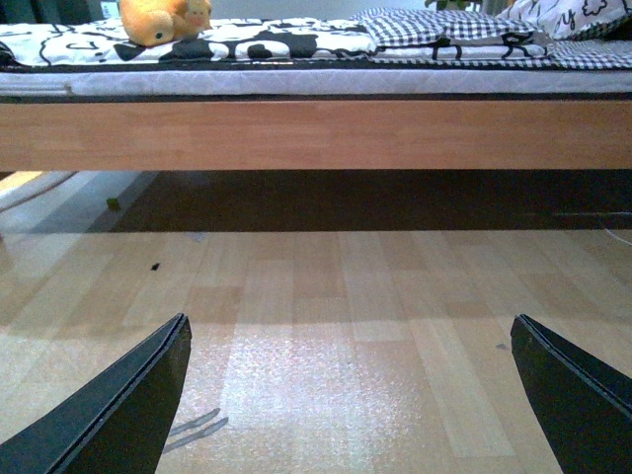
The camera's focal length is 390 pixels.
Work out how far pixel [203, 318] is from the camera's viewpoint. (Unit: millimetres)

900 millimetres.

Work out how far pixel [137, 348] is from the camera's viewpoint. (Unit: millimetres)

85 millimetres.

Work out how far pixel [421, 414] is from the camera's viewpoint. (Unit: millimetres)

679 millimetres.

Work out how far pixel [134, 434] is from the camera's viewpoint. (Unit: millimetres)

76 millimetres.

Work out how far pixel [113, 386] is from the camera's viewpoint. (Unit: millimetres)

73 millimetres.

